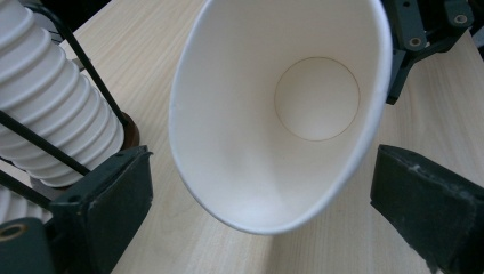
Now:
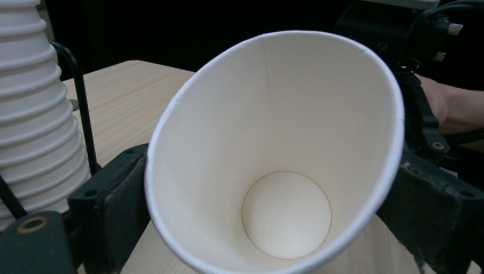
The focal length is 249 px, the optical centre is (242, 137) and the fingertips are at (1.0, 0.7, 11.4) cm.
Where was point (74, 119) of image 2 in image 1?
[85, 78]
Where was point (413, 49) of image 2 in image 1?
out of view
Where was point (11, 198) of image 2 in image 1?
[65, 158]
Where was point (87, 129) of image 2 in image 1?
[100, 85]
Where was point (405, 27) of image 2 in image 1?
out of view
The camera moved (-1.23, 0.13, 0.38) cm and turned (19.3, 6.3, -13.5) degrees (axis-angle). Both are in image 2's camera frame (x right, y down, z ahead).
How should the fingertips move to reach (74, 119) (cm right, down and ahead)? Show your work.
Same point in image 1: (85, 78)
Lens distortion: small, but there's too little parallax to triangulate reliably
Depth by eye ≈ 19.8 cm
Right of the camera ≈ -13.5 cm
Down from the camera ≈ -1.5 cm
Offset = (right, down, depth) - fingertips = (-13.5, -1.5, 19.8) - (1.0, 0.7, 11.4) = (-14.5, -2.2, 8.4) cm
Would closing now pinch that exact spot? no
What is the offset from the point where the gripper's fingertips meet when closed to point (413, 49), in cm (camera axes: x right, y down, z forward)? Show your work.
Same point in image 1: out of view, so can't triangulate
Depth by eye ≈ 15.2 cm
Right of the camera ≈ 10.6 cm
Down from the camera ≈ -5.4 cm
Offset = (right, down, depth) - fingertips = (10.6, -5.4, 15.2) - (1.0, 0.7, 11.4) = (9.6, -6.1, 3.8) cm
Would closing now pinch that exact spot? no
